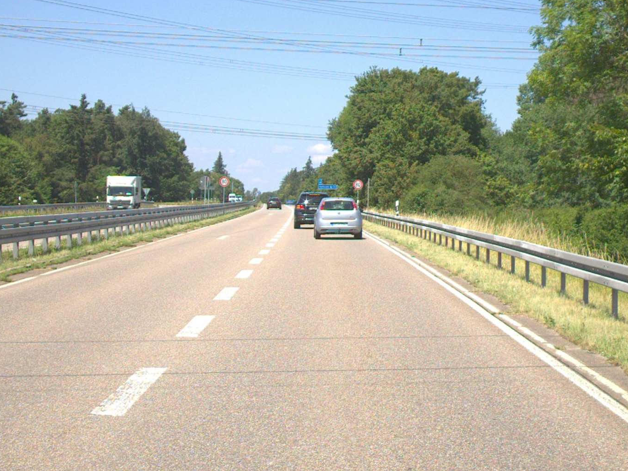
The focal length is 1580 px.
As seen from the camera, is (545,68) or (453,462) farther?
(545,68)

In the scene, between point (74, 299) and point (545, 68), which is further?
point (545, 68)

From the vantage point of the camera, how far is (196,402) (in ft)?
38.2

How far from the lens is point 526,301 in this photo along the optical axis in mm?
22070

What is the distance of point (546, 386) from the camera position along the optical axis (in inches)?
495

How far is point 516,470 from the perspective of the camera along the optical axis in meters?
8.77

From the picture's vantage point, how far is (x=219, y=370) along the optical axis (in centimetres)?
1369

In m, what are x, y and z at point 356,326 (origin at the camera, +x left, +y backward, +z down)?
(-0.49, -18.34, 1.05)

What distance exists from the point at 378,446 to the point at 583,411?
219 cm

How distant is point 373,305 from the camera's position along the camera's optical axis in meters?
21.7

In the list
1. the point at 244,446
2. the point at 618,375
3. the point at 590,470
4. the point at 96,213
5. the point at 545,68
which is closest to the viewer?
the point at 590,470

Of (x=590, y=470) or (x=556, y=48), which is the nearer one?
(x=590, y=470)

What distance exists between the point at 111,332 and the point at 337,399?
6.20m

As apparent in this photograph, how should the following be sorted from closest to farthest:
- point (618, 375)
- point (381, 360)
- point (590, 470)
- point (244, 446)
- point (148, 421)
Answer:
point (590, 470), point (244, 446), point (148, 421), point (618, 375), point (381, 360)

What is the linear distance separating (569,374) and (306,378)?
2.25 m

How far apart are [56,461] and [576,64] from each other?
1194 inches

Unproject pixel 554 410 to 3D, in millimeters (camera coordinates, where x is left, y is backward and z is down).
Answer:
(-1711, -11195, 1239)

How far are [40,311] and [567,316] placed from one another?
676 cm

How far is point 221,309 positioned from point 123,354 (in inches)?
221

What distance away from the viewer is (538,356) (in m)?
15.0

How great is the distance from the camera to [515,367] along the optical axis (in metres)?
13.9

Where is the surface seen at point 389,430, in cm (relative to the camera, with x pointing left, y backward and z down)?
(-49, -1025, 126)

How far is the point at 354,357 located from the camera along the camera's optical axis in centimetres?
1478
